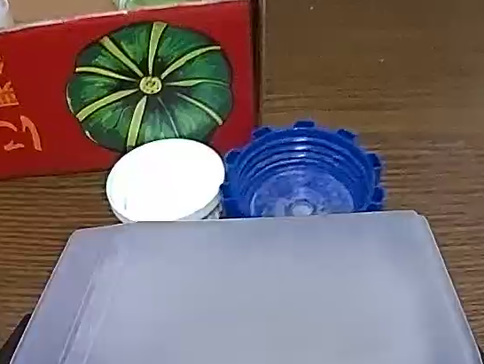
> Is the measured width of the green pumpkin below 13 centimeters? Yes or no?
yes
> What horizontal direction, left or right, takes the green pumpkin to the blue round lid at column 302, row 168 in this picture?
right
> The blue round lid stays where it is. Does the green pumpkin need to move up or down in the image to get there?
down
